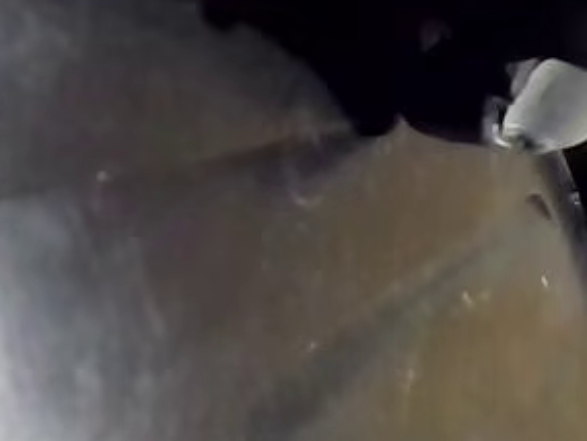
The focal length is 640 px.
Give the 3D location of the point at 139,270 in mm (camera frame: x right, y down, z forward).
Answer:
(-17, 5, 68)

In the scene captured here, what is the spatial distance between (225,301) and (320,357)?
0.71 inches

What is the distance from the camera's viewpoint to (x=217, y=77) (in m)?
0.079

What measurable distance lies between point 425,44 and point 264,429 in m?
0.050

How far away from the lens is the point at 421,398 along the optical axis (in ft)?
0.334

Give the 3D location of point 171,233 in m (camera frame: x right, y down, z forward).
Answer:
(-0.014, 0.002, 0.072)

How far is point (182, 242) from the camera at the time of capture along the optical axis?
0.240ft

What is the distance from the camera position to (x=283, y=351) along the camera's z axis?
0.082 m

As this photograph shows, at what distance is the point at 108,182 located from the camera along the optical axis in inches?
2.63

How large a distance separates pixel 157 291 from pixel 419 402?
2.00 inches

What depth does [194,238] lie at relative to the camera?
7.5 cm

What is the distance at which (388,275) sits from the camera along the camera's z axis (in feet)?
0.340

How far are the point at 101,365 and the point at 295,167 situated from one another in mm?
41

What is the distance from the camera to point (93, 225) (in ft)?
0.211

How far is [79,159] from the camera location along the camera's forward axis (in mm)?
63

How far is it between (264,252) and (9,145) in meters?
0.036

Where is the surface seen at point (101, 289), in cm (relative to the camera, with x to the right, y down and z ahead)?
(-2.0, 0.7, 6.4)
